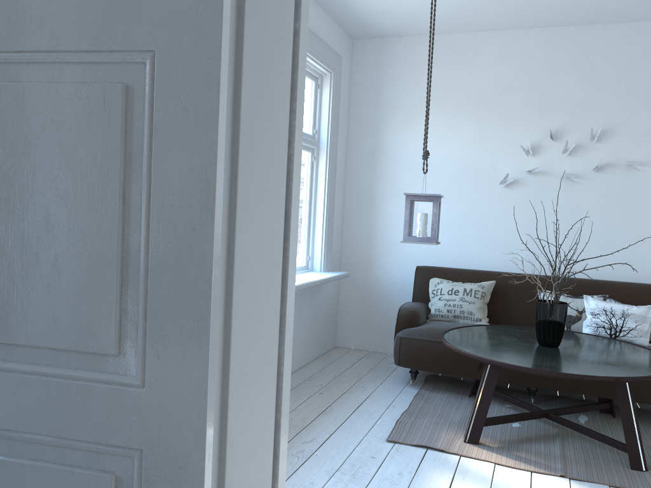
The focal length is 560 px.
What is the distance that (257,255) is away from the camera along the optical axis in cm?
114

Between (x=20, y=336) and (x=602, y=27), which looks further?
(x=602, y=27)

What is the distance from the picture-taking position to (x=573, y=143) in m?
4.48

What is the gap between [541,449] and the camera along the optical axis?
10.1ft

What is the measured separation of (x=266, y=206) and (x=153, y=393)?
1.39 ft

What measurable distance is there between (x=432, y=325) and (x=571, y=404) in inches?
42.3

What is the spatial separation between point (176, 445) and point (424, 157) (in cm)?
292

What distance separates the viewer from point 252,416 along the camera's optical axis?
1.18 metres

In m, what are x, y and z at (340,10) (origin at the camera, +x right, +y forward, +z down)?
(0.12, 4.39, -1.90)

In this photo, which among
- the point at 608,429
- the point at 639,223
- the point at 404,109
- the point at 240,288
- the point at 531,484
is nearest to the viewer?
the point at 240,288

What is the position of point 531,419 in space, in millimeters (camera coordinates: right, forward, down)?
(1221, 3335, 979)

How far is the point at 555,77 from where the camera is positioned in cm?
450

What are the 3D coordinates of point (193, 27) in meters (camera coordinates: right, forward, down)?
(-0.23, 0.97, -0.39)

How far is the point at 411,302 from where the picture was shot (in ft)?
14.8

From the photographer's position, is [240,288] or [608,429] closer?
[240,288]

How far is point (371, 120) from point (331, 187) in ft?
2.75

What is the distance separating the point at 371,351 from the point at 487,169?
6.22 ft

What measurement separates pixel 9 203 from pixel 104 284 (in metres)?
0.25

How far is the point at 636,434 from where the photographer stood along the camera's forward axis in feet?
9.51

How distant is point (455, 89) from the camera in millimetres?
4778

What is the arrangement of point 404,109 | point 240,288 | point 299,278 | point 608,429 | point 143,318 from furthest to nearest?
point 404,109 > point 299,278 > point 608,429 > point 240,288 > point 143,318

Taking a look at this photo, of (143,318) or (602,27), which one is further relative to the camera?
(602,27)

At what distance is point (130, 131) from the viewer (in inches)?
39.8
